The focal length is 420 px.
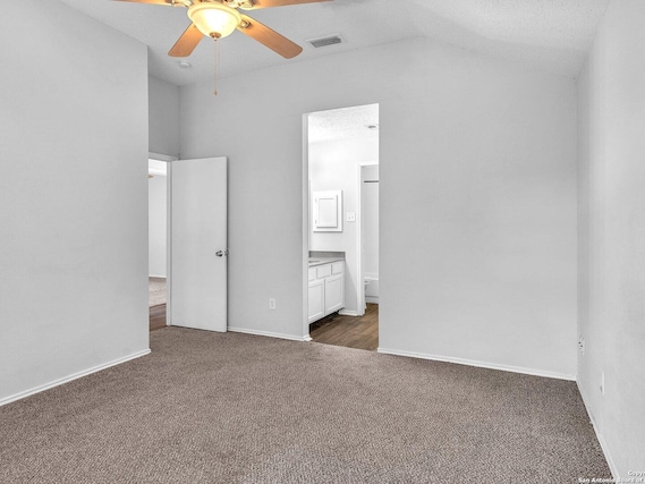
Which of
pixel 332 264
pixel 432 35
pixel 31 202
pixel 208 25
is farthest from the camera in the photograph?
pixel 332 264

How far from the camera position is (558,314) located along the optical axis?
10.4 feet

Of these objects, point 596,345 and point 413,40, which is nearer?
point 596,345

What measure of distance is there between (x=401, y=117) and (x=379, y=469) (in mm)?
2769

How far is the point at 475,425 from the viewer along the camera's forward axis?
2.38m

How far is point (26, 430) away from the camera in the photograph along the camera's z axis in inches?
90.2

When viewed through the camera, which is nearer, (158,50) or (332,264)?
(158,50)

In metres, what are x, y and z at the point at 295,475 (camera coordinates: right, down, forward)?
(-0.12, 1.05, 1.88)

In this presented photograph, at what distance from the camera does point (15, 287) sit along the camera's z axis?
2.70 m

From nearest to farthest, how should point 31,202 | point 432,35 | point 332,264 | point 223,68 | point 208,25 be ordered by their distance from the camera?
point 208,25
point 31,202
point 432,35
point 223,68
point 332,264

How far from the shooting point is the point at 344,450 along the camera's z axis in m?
2.10

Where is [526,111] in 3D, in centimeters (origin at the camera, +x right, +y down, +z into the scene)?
(156, -100, 323)

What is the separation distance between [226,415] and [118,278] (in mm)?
1688

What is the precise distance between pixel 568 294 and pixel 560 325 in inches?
9.7

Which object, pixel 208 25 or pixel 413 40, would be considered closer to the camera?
pixel 208 25

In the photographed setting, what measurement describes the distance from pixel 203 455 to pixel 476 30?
319 centimetres

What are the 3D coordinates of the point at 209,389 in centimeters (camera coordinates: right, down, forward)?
(-79, 103, 289)

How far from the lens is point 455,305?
137 inches

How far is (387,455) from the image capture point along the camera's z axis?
2.05 m

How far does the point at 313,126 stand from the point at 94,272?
3033 millimetres

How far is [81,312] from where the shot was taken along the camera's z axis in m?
3.16

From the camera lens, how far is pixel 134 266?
143 inches

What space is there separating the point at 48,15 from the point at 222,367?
289 cm
